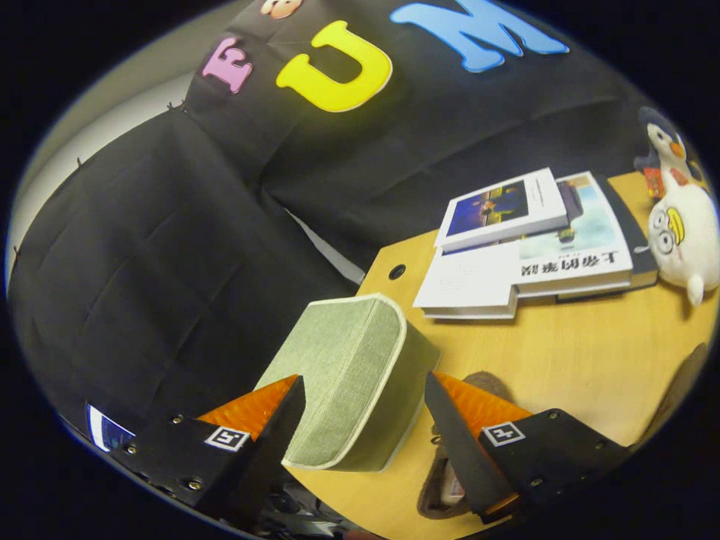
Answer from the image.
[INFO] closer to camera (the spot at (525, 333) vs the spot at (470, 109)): the spot at (525, 333)
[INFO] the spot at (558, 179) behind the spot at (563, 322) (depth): 3.2 inches
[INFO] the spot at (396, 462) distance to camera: 9.5 inches
